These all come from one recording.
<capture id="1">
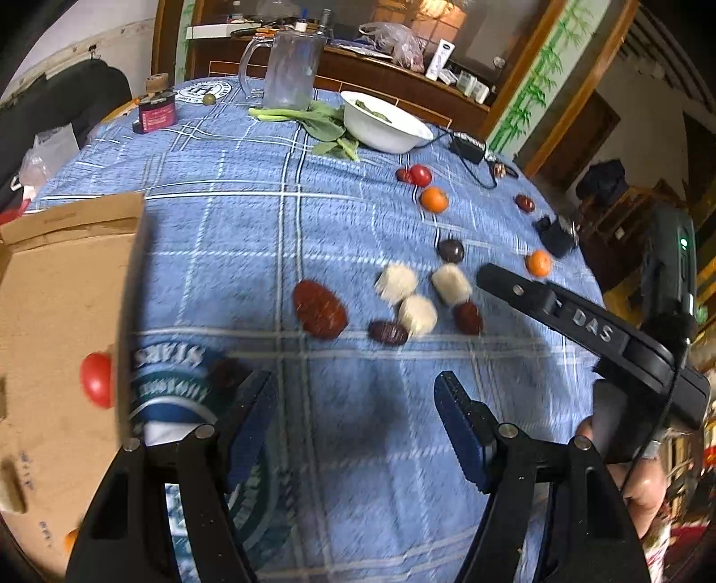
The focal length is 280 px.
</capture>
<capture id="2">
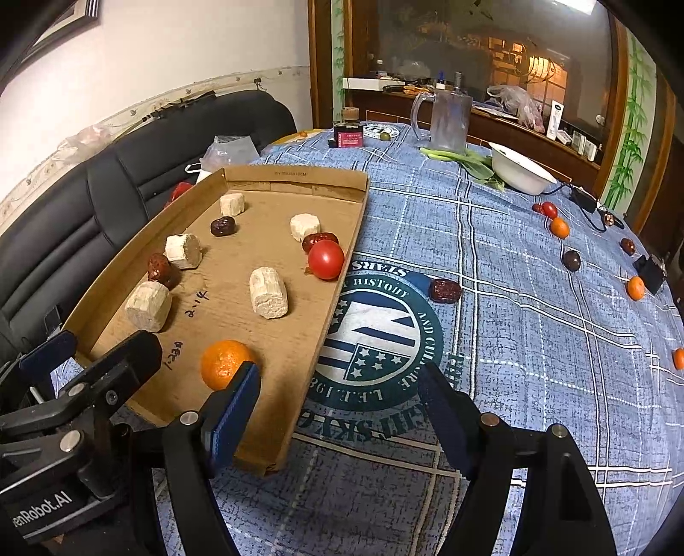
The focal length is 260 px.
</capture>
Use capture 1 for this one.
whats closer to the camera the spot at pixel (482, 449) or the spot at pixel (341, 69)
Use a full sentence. Of the spot at pixel (341, 69) and the spot at pixel (482, 449), the one nearer the lens is the spot at pixel (482, 449).
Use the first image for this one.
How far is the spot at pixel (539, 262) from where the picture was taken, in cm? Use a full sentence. From the look of it, the spot at pixel (539, 262) is 30.4 cm from the camera.
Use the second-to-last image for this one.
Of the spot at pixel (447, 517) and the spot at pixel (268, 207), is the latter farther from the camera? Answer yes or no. yes
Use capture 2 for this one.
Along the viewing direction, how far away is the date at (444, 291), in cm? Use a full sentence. The date at (444, 291) has a depth from the camera of 19.5 cm.
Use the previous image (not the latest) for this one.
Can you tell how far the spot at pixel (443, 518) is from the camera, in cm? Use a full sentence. Looking through the camera, the spot at pixel (443, 518) is about 13.4 cm away.
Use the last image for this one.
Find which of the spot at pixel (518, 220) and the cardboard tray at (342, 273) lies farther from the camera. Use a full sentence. Of the spot at pixel (518, 220) and the cardboard tray at (342, 273), the one sitting further away is the spot at pixel (518, 220).
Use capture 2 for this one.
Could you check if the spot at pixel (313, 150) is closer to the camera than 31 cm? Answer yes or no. no
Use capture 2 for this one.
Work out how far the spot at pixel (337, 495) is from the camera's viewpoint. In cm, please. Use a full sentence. The depth of the spot at pixel (337, 495) is 11.1 cm.
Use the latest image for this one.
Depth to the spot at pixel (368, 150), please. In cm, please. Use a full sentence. From where the picture was taken, the spot at pixel (368, 150) is about 41.8 cm away.
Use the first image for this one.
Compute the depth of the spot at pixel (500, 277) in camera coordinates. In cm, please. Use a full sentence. The depth of the spot at pixel (500, 277) is 15.9 cm.
